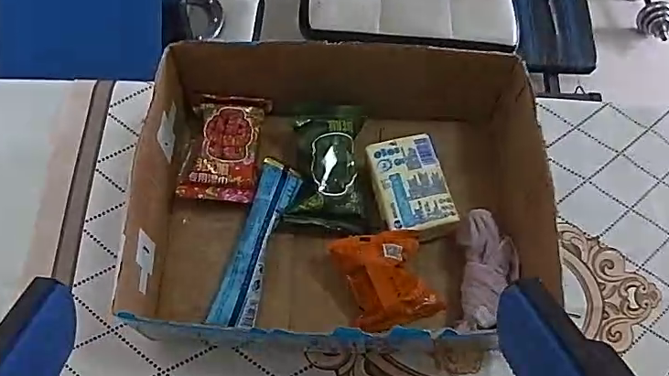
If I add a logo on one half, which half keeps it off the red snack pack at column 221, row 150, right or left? Right.
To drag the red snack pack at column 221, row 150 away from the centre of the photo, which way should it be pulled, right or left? Left.
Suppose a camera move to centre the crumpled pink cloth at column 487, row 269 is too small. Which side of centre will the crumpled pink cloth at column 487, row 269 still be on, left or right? Right.
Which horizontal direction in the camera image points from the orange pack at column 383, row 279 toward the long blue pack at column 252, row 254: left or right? Left.
